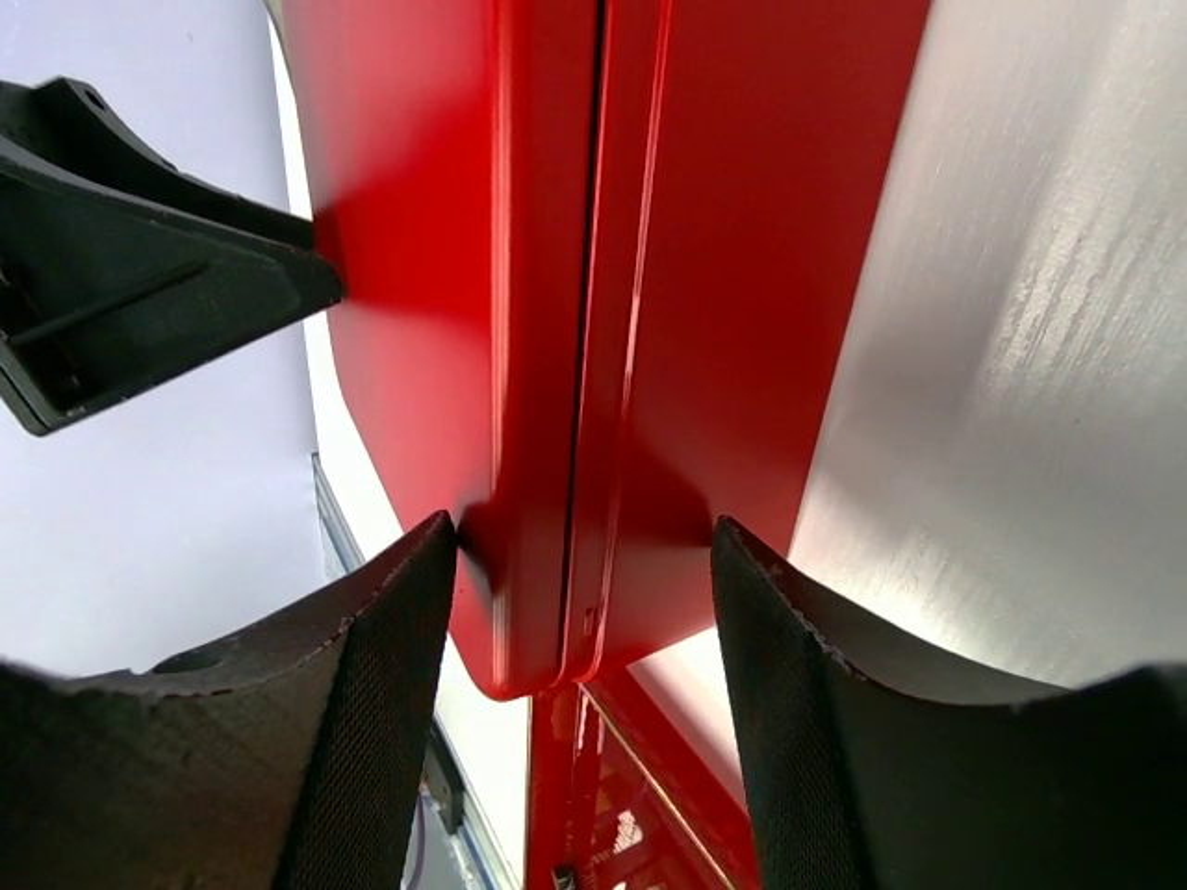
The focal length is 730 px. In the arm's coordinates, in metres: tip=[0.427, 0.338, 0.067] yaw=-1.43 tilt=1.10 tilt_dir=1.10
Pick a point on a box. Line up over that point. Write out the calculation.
Box: at (548, 466)
Going straight down, the gripper lands at: (582, 531)
Offset right in the picture ≈ 0.016 m (measured in the arm's xy plane; from this camera angle, the point appears left of the landing spot)
Offset up in the picture ≈ 0.023 m
Picture right, in the arm's axes = (cos(yaw), sin(yaw)) = (cos(-1.43), sin(-1.43)) = (0.140, -0.990)
Picture up, in the arm's axes = (-sin(yaw), cos(yaw)) = (0.990, 0.140)
Move = offset right * picture right + offset up * picture up = 0.016 * (0.140, -0.990) + 0.023 * (0.990, 0.140) = (0.025, -0.013) m
Goal = tip + move = (0.427, 0.338) + (0.025, -0.013) = (0.452, 0.325) m
Distance to move = sqrt(0.025^2 + (-0.013)^2) = 0.028 m
Lined up already (within 0.02 m)? 0.028 >= 0.02, so no
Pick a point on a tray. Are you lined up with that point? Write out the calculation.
Tray: at (612, 800)
Going straight down, the gripper lands at: (582, 531)
Offset right in the picture ≈ -0.069 m (measured in the arm's xy plane; from this camera angle, the point appears right of the landing spot)
Offset up in the picture ≈ -0.158 m
Picture right, in the arm's axes = (cos(yaw), sin(yaw)) = (cos(-1.43), sin(-1.43)) = (0.140, -0.990)
Picture up, in the arm's axes = (-sin(yaw), cos(yaw)) = (0.990, 0.140)
Move = offset right * picture right + offset up * picture up = -0.069 * (0.140, -0.990) + (-0.158) * (0.990, 0.140) = (-0.166, 0.046) m
Goal = tip + move = (0.427, 0.338) + (-0.166, 0.046) = (0.261, 0.384) m
Distance to move = sqrt((-0.166)^2 + 0.046^2) = 0.172 m
Lined up (within 0.02 m)? 0.172 >= 0.02, so no
